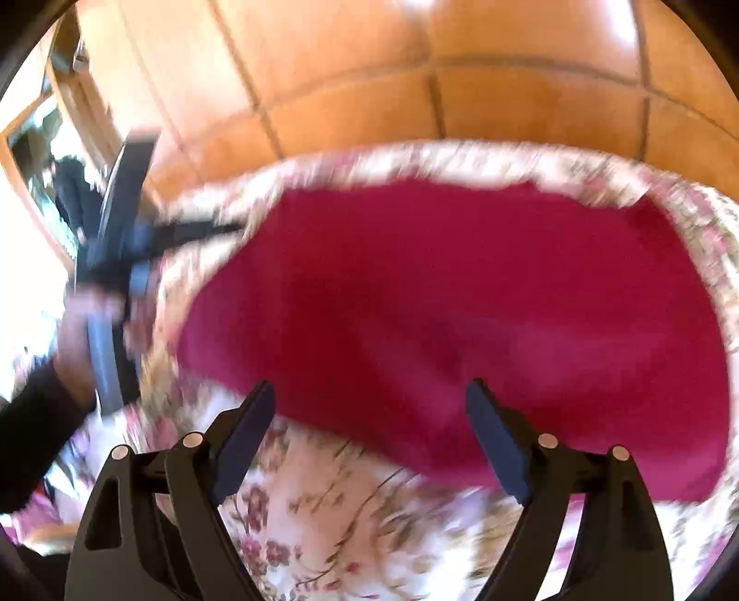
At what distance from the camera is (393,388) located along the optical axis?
157 mm

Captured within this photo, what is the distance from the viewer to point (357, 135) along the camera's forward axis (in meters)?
0.509

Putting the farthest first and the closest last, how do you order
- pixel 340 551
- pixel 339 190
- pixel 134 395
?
pixel 339 190 → pixel 134 395 → pixel 340 551

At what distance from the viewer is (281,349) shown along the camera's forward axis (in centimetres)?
19.5

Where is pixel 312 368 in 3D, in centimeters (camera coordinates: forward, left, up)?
(18.0, 3.7, -3.8)

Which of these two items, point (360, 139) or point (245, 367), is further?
point (360, 139)

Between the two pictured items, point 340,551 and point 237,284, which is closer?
point 340,551

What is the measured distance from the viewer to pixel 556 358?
13.6 cm

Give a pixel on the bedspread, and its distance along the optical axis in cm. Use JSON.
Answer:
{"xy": [347, 522], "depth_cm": 11.9}

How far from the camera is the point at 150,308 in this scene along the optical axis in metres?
0.185

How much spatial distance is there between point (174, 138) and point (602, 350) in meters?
1.113

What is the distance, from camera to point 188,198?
64.8 centimetres

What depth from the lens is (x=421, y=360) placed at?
16.1cm

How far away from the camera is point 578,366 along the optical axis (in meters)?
0.128

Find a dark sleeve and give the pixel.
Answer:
[33,430]

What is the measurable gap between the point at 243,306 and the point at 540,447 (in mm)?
235

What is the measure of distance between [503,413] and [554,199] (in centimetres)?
21.6

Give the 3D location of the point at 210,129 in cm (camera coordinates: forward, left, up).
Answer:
(58.9, 44.9, 51.3)

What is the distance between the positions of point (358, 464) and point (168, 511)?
0.559ft
